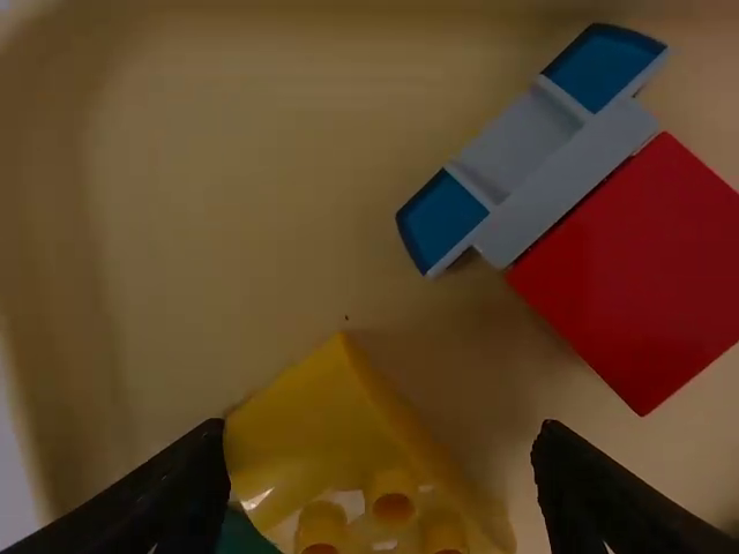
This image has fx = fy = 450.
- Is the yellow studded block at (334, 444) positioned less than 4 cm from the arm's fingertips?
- Yes.
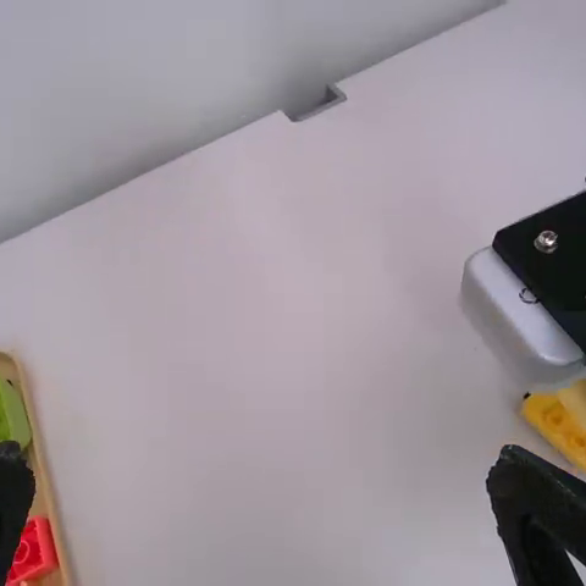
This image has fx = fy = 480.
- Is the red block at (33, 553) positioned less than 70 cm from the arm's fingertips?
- Yes.
